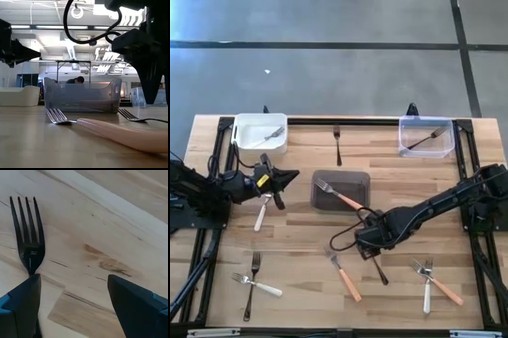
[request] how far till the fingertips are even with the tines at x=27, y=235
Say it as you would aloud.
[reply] three centimetres
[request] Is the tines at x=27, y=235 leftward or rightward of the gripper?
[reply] left
